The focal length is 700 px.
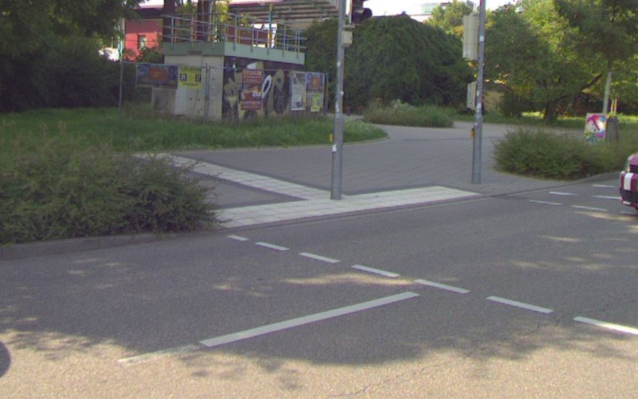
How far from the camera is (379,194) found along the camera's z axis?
1145 cm

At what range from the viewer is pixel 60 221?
702cm

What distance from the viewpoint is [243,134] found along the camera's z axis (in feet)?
58.7

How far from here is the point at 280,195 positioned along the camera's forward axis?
10845 mm

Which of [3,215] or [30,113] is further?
[30,113]

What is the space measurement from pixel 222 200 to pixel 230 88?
39.4ft

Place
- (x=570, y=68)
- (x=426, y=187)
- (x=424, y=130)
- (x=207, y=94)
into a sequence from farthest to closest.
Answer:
(x=570, y=68), (x=424, y=130), (x=207, y=94), (x=426, y=187)

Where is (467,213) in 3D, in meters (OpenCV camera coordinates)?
(2.03, 0.16, 10.23)

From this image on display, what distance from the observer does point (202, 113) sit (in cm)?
2002

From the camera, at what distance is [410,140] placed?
71.6 feet

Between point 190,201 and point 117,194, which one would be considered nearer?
point 117,194

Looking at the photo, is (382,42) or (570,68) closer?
(570,68)

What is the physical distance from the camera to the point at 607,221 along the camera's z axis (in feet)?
32.0

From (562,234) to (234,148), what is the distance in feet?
29.6

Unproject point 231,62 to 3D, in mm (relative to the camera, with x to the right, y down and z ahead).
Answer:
(-2729, -4070, 21385)

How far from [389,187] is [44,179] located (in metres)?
6.45

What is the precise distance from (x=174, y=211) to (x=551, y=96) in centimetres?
3541

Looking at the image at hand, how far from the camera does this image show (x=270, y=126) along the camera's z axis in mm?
20246

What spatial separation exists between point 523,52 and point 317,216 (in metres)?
30.0

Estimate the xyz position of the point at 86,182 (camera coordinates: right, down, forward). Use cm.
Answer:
(-251, -16, 744)

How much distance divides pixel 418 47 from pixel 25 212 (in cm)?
3796

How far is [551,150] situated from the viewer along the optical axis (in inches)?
623

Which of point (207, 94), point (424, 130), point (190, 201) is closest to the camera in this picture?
point (190, 201)
